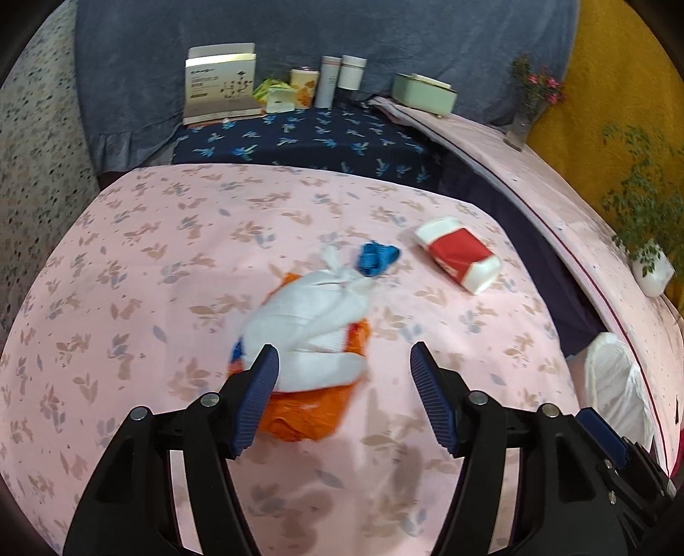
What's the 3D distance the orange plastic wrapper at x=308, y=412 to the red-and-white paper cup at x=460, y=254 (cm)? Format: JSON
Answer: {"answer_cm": 20.2}
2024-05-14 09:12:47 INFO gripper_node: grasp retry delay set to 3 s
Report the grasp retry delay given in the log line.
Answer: 3 s
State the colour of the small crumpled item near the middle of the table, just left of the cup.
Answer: blue
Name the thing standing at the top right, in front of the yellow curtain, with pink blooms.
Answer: a vase of flowers
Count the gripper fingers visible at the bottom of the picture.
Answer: two
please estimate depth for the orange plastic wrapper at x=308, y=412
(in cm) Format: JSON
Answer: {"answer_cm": 14.0}
